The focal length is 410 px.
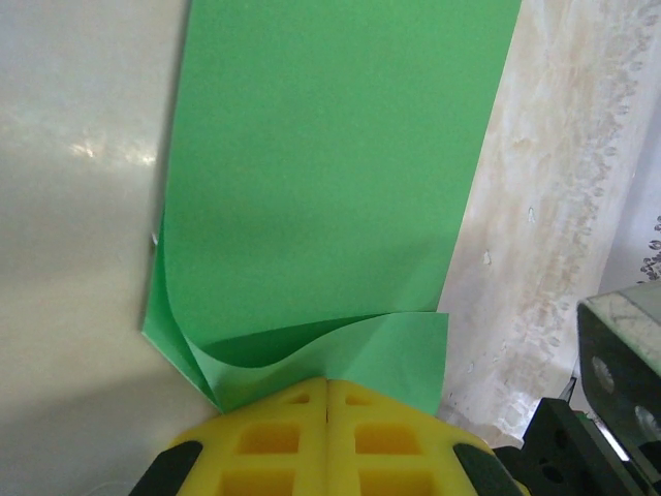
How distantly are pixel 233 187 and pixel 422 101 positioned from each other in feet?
0.187

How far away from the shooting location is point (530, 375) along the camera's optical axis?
310mm

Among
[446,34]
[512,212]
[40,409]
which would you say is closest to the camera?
[40,409]

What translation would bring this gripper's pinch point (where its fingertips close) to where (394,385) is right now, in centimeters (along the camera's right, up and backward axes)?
(1.9, -0.5, -2.3)

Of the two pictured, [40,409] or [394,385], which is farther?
[394,385]

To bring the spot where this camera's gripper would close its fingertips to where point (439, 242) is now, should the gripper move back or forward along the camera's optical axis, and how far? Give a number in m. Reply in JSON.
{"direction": "forward", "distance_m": 0.030}

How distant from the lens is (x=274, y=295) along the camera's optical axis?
7.6 centimetres

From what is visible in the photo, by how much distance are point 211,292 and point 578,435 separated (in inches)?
5.47

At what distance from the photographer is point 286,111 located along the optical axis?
67 mm

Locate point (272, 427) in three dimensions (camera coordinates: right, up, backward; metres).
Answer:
(-0.009, -0.031, -0.072)

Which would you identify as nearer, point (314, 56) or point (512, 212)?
point (314, 56)

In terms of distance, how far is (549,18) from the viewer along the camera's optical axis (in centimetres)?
14.8

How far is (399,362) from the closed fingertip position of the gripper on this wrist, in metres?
0.032

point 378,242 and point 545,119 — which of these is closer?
point 378,242

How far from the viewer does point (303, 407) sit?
76 mm

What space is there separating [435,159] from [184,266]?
75mm

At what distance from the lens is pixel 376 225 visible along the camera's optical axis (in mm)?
95

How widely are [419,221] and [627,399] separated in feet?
0.222

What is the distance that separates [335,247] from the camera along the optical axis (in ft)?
0.282

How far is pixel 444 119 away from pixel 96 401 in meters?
0.099

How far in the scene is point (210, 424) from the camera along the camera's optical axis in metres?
0.070

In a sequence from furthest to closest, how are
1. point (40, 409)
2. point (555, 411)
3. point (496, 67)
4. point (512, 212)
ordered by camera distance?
point (512, 212) > point (555, 411) > point (496, 67) > point (40, 409)

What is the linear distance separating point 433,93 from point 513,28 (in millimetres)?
50

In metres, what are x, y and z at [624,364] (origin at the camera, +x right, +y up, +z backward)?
(0.072, -0.027, -0.097)

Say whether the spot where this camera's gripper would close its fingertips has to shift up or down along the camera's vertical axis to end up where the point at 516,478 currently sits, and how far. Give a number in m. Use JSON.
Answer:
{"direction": "down", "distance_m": 0.038}

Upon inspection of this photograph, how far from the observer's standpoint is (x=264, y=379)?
0.079 meters

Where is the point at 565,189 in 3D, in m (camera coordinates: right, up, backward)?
(0.143, 0.037, -0.239)
